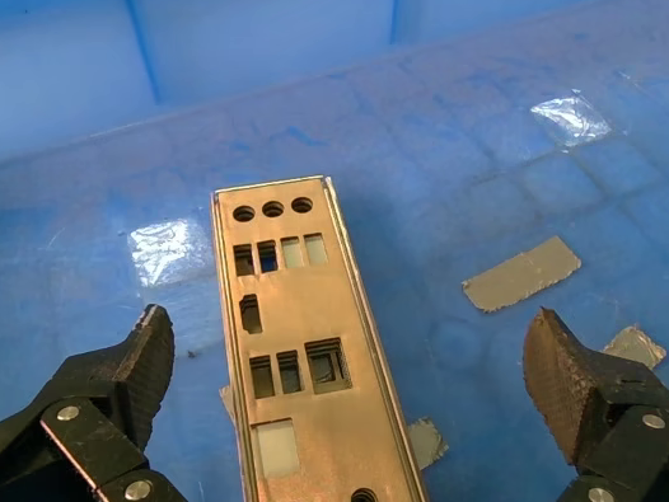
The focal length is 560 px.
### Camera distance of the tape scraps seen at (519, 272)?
Depth: 20.9 centimeters.

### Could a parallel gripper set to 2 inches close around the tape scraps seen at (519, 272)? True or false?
True.

